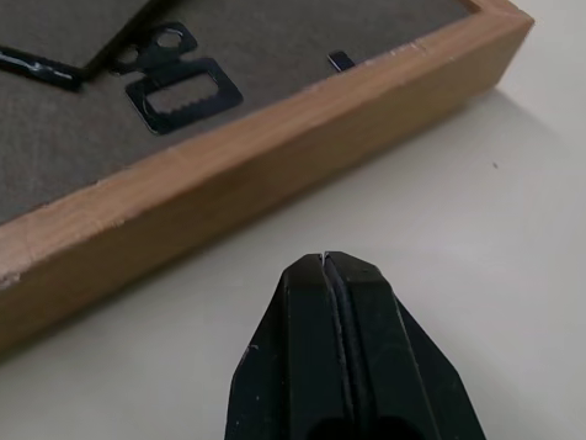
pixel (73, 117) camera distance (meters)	0.11
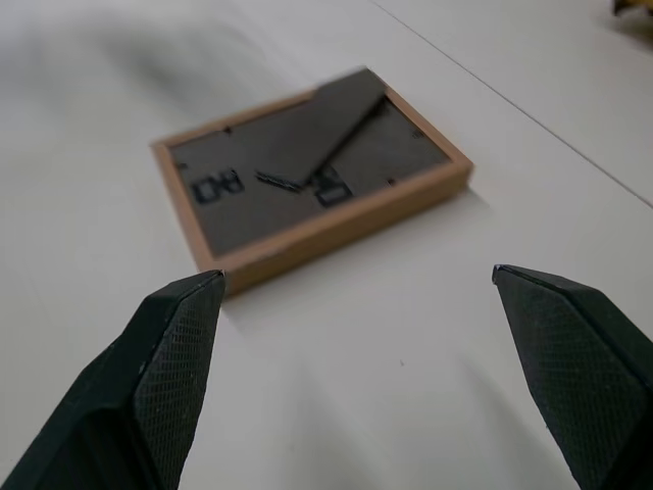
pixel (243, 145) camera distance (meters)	0.25
